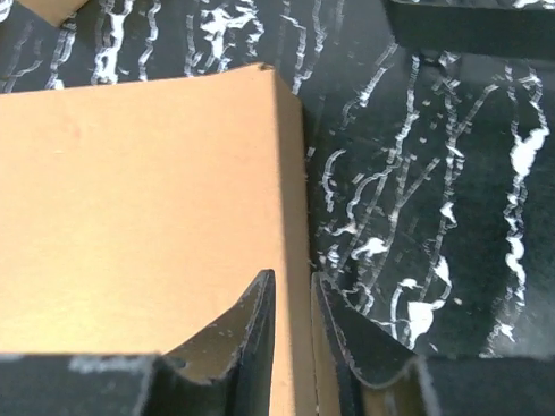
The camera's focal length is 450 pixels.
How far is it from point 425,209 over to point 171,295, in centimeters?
About 15.0 centimeters apart.
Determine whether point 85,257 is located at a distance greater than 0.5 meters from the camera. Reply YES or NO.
NO
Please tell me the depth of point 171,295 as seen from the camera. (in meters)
Roughly 0.227 meters.
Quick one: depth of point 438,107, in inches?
Depth: 10.4 inches.
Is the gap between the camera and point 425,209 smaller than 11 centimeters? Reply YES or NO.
NO
